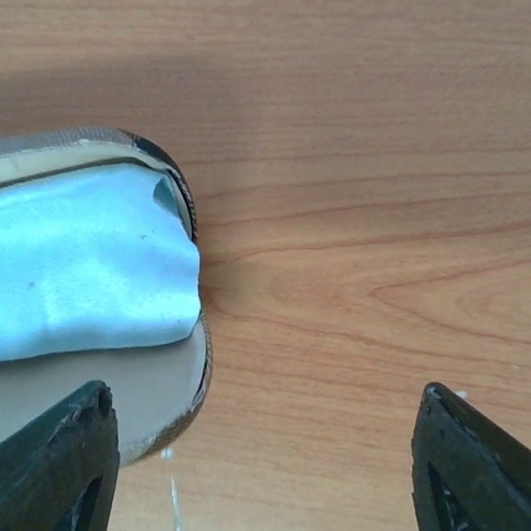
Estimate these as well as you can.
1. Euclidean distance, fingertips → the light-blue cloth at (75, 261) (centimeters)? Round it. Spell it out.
nine centimetres
